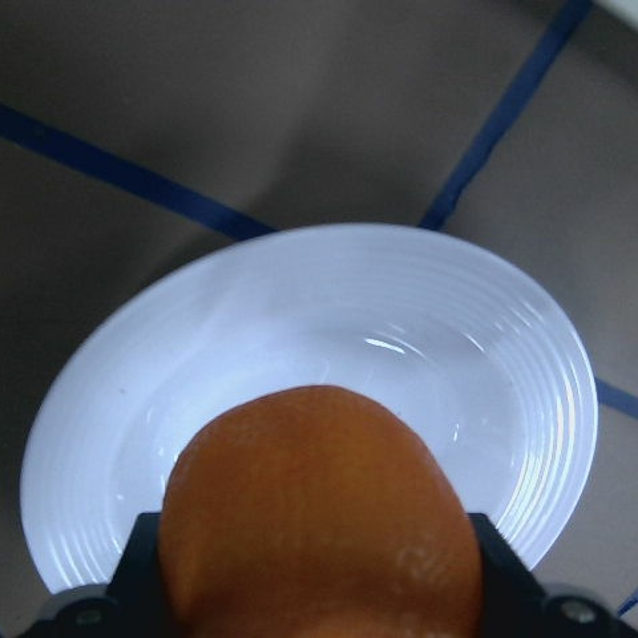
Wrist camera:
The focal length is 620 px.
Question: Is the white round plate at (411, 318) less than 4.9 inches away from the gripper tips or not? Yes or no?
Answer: yes

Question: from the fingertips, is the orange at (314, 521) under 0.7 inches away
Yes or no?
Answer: no

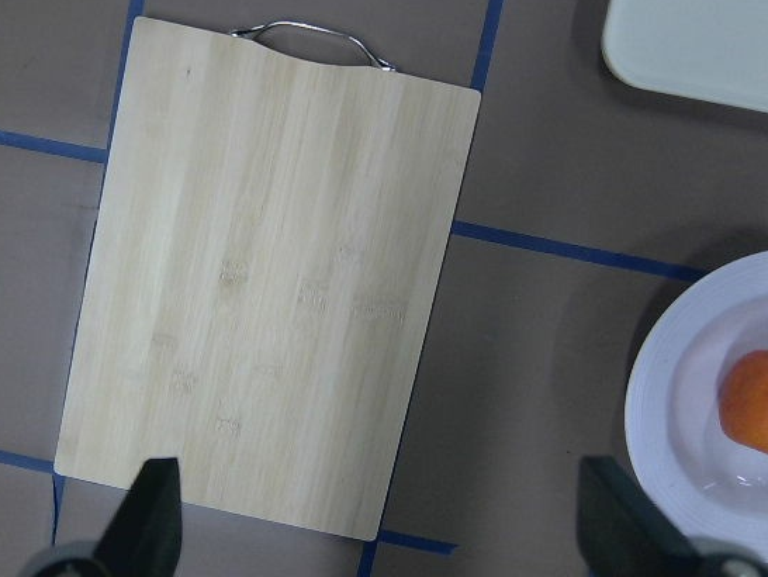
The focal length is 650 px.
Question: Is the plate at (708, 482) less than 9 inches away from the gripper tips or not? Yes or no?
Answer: no

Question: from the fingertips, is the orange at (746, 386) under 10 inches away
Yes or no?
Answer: no

